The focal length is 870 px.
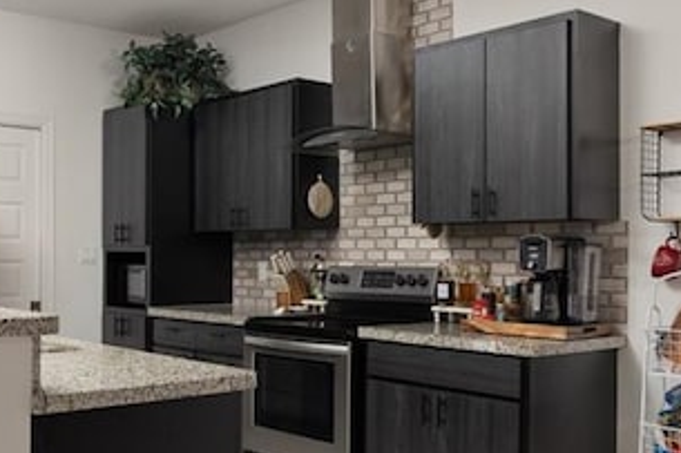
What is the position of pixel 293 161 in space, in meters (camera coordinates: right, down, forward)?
(-0.26, -0.35, 4.76)

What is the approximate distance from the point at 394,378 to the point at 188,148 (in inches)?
92.9

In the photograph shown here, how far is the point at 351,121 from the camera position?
4.28 metres

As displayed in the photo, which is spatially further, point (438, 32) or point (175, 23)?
point (175, 23)

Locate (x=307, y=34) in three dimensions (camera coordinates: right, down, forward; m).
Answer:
(-0.20, -1.11, 5.10)

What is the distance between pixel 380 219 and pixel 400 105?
0.65 meters

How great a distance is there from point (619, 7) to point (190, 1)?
2.49m

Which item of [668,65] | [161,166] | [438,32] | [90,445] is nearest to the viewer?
[90,445]

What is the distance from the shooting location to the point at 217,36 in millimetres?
5782

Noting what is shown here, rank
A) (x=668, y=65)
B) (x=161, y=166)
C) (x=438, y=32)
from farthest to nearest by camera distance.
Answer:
1. (x=161, y=166)
2. (x=438, y=32)
3. (x=668, y=65)

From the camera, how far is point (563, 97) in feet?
11.5

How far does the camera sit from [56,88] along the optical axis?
544 cm

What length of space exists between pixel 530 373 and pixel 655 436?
0.51 m

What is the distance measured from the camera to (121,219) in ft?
17.7

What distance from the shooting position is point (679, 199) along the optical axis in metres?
3.50

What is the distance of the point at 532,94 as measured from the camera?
3598mm

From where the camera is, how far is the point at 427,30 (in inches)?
174

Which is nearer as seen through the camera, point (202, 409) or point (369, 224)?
point (202, 409)

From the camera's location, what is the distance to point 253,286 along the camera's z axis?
17.8 feet

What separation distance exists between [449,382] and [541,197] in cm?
82

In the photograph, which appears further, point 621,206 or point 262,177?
point 262,177

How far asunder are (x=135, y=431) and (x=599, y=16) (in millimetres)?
2653

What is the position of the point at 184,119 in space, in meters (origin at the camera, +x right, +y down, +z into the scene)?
(-0.98, -0.67, 5.39)
